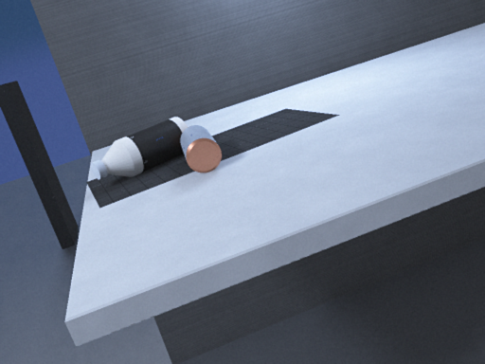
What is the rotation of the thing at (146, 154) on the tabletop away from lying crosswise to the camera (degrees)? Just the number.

40

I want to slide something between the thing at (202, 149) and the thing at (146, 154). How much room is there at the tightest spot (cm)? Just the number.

1.3

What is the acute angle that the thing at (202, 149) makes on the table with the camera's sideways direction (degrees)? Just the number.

79

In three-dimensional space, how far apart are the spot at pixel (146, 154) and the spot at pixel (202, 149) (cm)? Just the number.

14.3

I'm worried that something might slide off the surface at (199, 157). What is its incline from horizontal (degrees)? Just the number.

90

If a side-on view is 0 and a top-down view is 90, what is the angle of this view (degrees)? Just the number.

18

